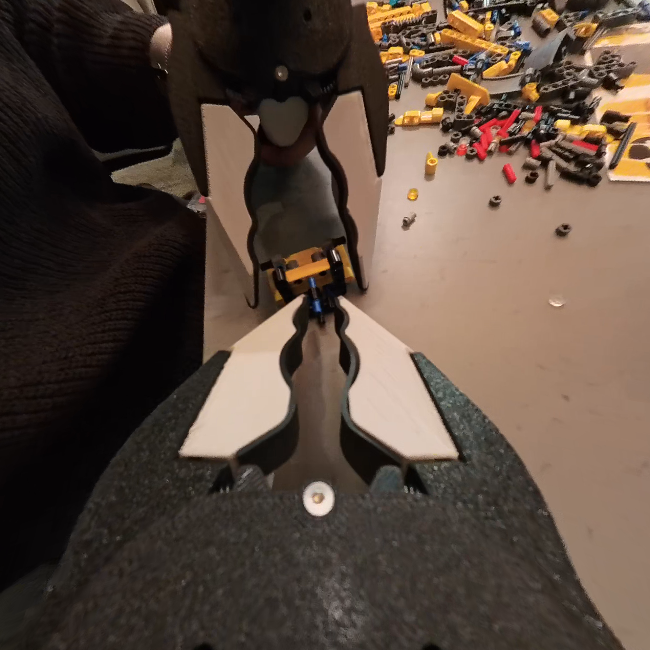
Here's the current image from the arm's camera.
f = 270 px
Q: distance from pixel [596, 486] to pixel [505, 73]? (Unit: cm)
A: 31.9 cm or so.
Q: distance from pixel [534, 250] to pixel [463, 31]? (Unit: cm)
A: 24.8 cm or so.
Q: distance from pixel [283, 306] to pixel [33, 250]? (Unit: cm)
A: 15.2 cm or so.
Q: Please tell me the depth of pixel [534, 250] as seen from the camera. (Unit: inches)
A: Roughly 6.9 in from the viewpoint.
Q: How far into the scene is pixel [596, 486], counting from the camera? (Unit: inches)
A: Around 5.0 in.
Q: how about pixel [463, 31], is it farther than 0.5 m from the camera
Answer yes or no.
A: no
